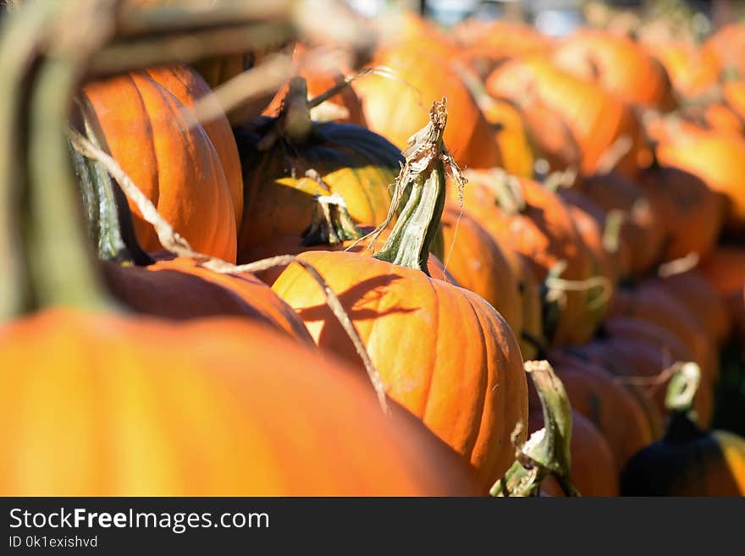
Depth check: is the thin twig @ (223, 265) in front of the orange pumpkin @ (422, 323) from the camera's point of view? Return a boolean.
true
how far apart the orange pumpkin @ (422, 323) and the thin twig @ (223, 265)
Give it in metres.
~0.283 m
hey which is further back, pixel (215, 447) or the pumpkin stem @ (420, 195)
Looks like the pumpkin stem @ (420, 195).
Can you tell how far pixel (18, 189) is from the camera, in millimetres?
Around 798 mm.
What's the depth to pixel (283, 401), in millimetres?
Close to 818 mm.
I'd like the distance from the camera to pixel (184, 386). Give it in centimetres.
Around 80.4 cm.
